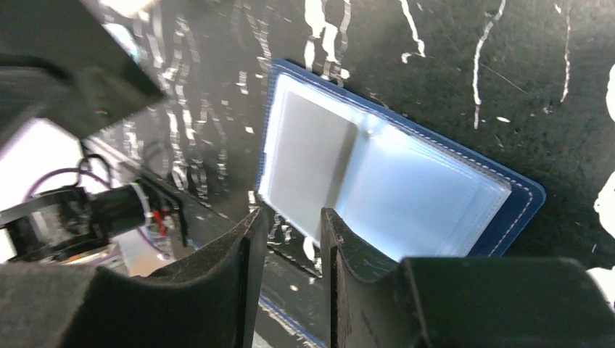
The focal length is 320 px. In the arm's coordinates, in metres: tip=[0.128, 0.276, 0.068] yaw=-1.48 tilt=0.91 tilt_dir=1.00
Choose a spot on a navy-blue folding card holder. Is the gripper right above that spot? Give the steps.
Navy-blue folding card holder: at (428, 199)
Spot straight below the gripper: (345, 189)
Gap right in the picture: about 0.047 m
Gap up in the picture: about 0.009 m (as if seen from straight overhead; perspective puts the point's pixel below the landing spot)
Picture right, in the arm's axes = (cos(yaw), sin(yaw)) = (cos(-1.48), sin(-1.48)) = (0.091, -0.996)
Picture up, in the arm's axes = (-sin(yaw), cos(yaw)) = (0.996, 0.091)
Move = gap right * picture right + gap up * picture up = 0.047 * (0.091, -0.996) + 0.009 * (0.996, 0.091) = (0.013, -0.046) m
New position = tip + move = (0.128, 0.276) + (0.013, -0.046) = (0.141, 0.230) m
Distance to move = sqrt(0.013^2 + (-0.046)^2) = 0.048 m
Lined up (within 0.02 m)? 0.048 >= 0.02, so no
